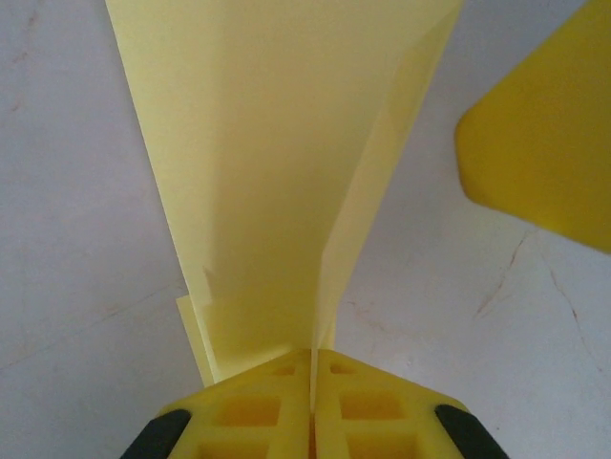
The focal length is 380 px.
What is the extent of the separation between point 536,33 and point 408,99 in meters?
0.07

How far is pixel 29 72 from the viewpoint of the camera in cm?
8.5

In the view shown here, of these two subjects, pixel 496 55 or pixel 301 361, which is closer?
pixel 301 361

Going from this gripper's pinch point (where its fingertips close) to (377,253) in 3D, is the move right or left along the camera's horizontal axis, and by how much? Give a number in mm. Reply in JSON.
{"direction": "right", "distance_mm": 20}

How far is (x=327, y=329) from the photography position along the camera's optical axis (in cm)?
10.4

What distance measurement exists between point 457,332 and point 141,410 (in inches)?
3.62

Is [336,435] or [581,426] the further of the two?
[581,426]

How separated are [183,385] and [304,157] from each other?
0.07 meters

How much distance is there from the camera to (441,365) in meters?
0.12

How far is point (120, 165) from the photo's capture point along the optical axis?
0.296 feet

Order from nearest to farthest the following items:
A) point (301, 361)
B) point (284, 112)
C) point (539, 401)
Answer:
1. point (301, 361)
2. point (284, 112)
3. point (539, 401)

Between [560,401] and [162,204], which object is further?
[560,401]

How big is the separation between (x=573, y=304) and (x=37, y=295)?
166mm

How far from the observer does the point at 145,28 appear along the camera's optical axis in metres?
0.10

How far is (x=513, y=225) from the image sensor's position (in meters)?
0.13

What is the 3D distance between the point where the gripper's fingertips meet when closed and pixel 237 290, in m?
0.03

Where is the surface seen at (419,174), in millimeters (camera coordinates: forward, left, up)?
(119, -36, 17)

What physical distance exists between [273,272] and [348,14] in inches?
3.26

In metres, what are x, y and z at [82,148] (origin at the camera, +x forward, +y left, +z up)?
(0.088, 0.053, 0.019)

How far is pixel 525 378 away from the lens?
125 millimetres

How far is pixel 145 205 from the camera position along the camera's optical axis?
0.299ft

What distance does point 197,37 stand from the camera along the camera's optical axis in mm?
99

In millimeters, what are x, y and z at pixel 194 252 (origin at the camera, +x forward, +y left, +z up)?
(94, 28, -6)

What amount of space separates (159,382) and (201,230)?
3.7 cm

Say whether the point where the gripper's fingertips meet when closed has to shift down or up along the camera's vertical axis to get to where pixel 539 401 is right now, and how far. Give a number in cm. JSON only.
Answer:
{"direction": "down", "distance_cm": 2.4}

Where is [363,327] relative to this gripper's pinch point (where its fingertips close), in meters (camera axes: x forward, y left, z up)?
(0.014, -0.015, 0.007)

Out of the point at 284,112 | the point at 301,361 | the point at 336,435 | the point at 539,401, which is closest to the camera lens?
the point at 336,435
